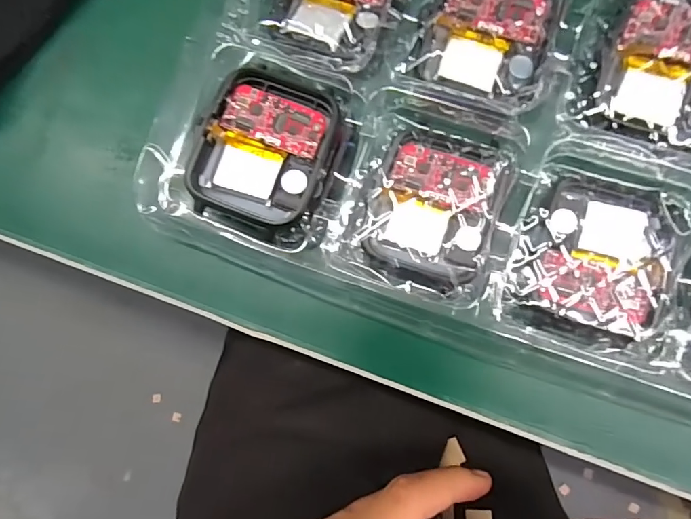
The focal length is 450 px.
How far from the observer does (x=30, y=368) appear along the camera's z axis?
3.184 ft

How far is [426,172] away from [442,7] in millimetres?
53

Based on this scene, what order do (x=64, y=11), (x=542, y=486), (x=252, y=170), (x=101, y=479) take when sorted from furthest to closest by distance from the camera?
(x=101, y=479)
(x=542, y=486)
(x=64, y=11)
(x=252, y=170)

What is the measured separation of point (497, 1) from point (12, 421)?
3.910 ft

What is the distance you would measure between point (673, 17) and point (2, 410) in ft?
3.94

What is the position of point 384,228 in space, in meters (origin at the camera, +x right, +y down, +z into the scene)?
(0.012, -0.009, 0.141)

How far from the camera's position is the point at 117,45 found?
16.6cm

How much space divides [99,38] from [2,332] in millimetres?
1015

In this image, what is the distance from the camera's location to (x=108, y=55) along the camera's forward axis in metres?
0.17

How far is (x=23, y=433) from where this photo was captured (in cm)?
97.0

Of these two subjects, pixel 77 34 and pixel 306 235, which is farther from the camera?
pixel 77 34

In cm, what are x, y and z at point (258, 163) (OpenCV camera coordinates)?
(-2.6, -2.8, 13.4)

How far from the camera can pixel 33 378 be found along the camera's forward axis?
3.207ft

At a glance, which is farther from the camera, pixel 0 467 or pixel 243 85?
pixel 0 467

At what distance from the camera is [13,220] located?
159mm

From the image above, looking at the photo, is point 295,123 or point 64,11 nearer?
point 295,123

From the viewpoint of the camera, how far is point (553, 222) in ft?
0.45

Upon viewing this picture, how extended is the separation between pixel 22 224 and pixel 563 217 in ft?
0.60

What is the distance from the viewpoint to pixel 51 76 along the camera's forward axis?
0.16 meters

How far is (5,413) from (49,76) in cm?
106.0

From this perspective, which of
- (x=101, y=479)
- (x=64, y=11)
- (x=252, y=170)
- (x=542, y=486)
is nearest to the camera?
(x=252, y=170)

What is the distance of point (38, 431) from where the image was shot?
994 mm

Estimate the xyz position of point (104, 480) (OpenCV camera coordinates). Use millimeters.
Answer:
(-501, 458, 914)
